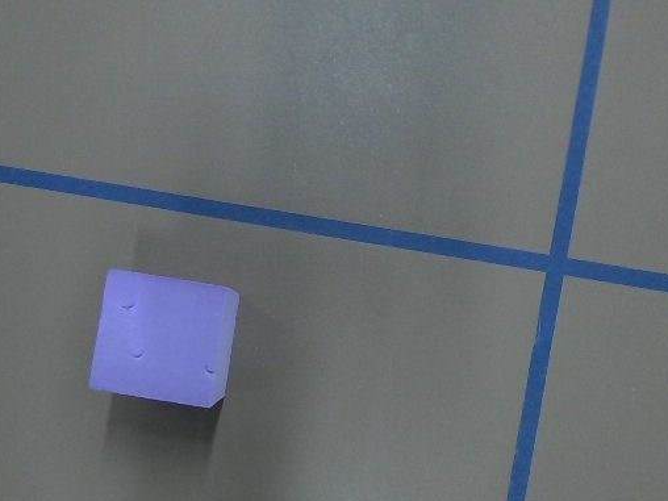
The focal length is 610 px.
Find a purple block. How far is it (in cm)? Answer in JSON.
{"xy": [166, 329], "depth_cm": 29.7}
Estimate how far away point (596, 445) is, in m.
0.34
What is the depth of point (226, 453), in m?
0.35
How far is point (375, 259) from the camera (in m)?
0.35
